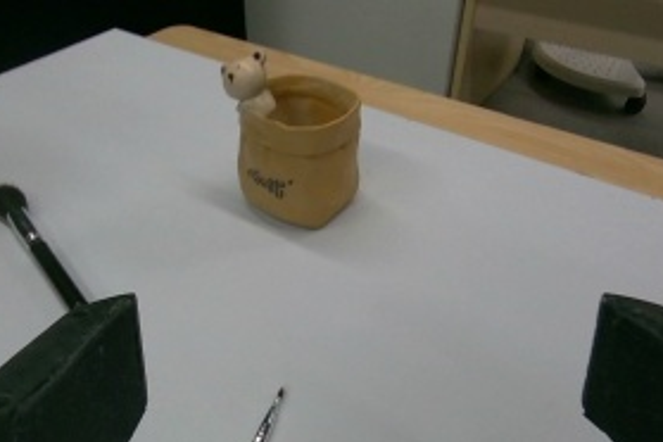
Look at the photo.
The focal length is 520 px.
the small tan pot depth - 32.2 cm
the small tan pot measured width - 7.5 cm
